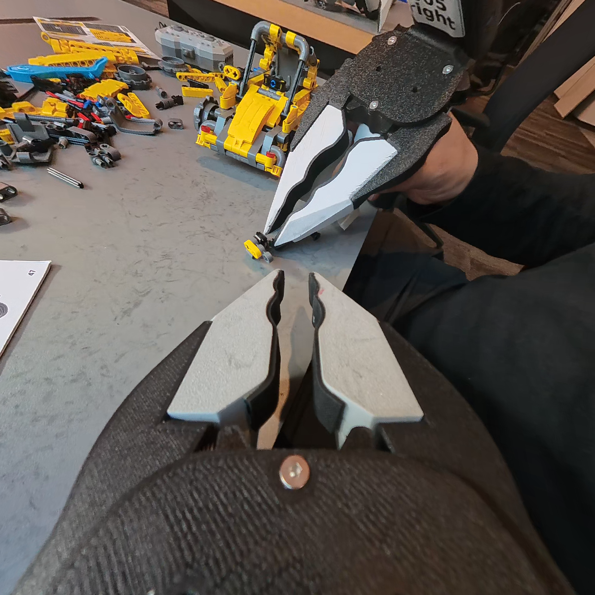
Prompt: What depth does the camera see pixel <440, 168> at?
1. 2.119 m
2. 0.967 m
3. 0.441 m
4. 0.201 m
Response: 4

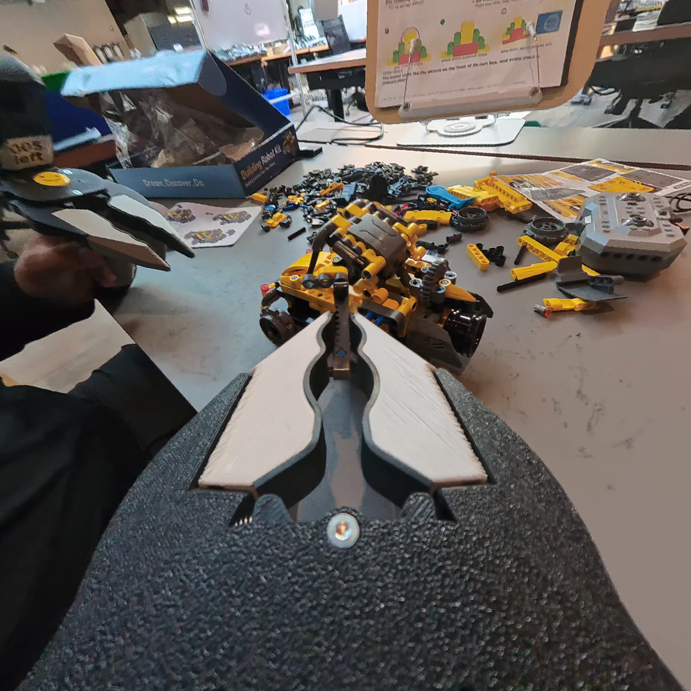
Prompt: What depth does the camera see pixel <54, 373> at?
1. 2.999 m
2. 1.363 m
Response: 2

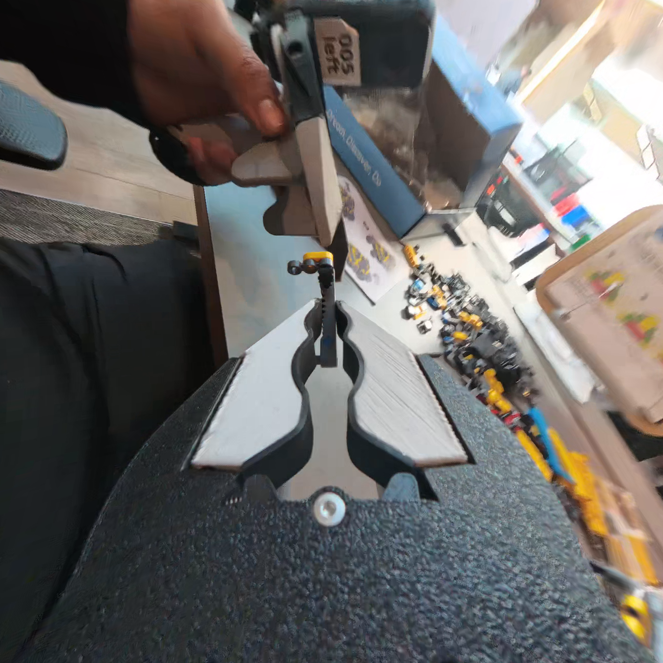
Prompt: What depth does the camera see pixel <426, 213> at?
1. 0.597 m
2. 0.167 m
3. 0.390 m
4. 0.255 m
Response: 3

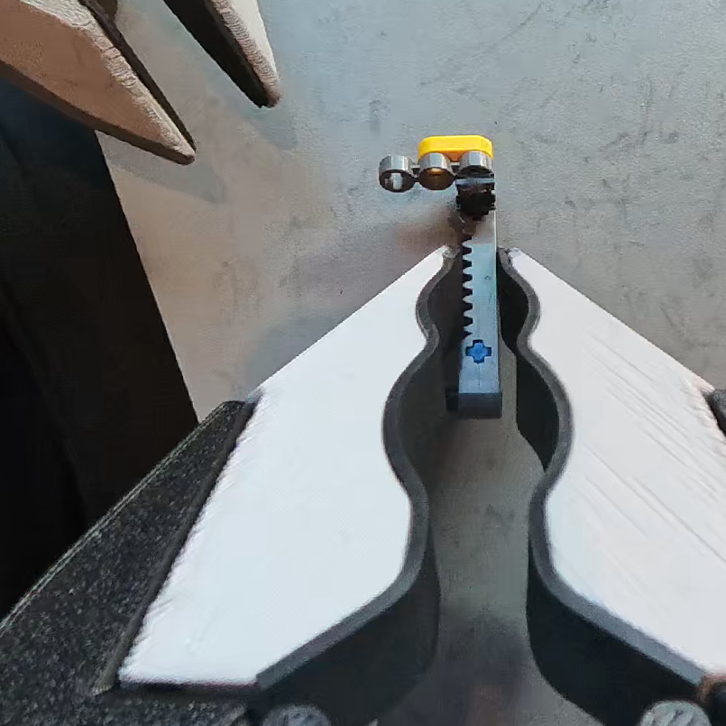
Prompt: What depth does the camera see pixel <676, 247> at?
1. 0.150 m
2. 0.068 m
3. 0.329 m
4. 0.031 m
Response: 1

